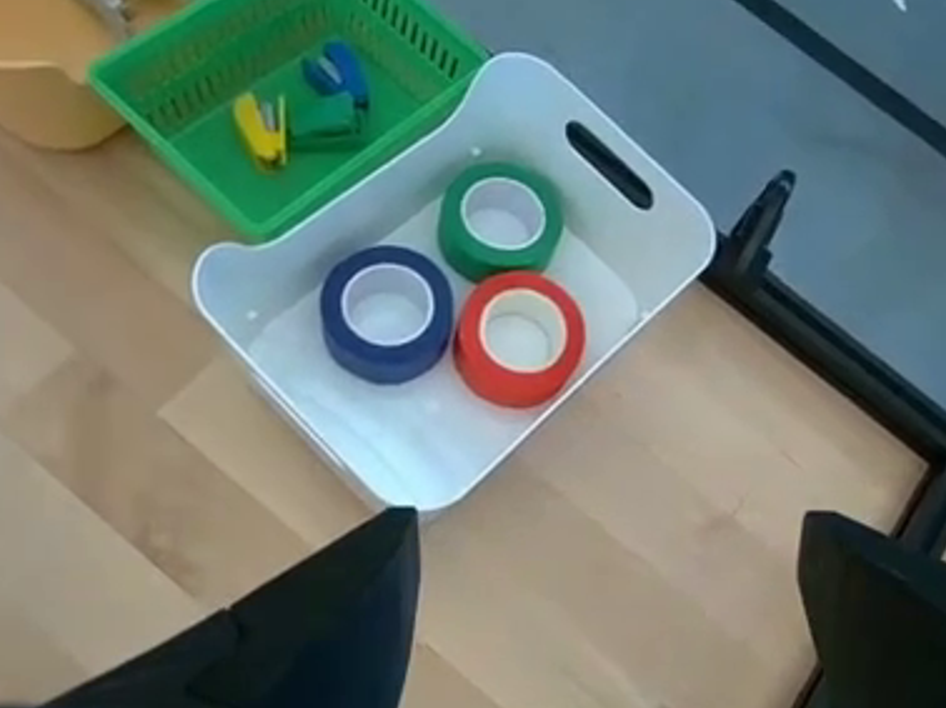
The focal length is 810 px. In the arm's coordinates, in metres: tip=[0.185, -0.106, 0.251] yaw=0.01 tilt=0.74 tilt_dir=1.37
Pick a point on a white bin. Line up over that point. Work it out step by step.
White bin: at (414, 439)
Spot straight below the gripper: (453, 661)
Error right in the picture ≈ -0.023 m
Error up in the picture ≈ 0.100 m
Picture right, in the arm's axes = (cos(yaw), sin(yaw)) = (cos(0.01), sin(0.01)) = (1.000, 0.010)
Picture up, in the arm's axes = (-sin(yaw), cos(yaw)) = (-0.010, 1.000)
Move = error right × picture right + error up × picture up = -0.023 × (1.000, 0.010) + 0.100 × (-0.010, 1.000) = (-0.024, 0.100) m
New position = tip + move = (0.185, -0.106) + (-0.024, 0.100) = (0.161, -0.006) m
Length of the move = √((-0.024)² + 0.100²) = 0.103 m
Already lined up (within 0.02 m)? 0.103 ≥ 0.02, so no
